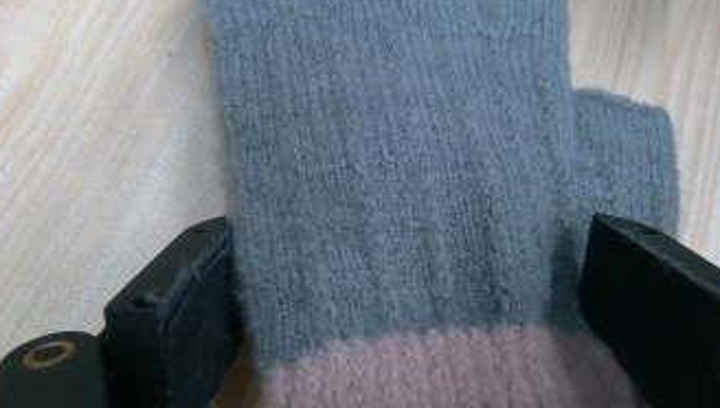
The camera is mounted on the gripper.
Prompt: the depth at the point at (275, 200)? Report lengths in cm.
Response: It's about 8.7 cm away.

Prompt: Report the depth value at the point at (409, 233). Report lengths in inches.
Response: Somewhere near 3.4 in.

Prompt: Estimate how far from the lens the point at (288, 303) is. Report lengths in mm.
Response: About 82 mm.

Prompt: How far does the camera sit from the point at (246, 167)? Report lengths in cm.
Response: I'd estimate 8.9 cm.

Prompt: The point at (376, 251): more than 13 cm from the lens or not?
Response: No.

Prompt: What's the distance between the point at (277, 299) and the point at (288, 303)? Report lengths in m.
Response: Estimated: 0.002 m.

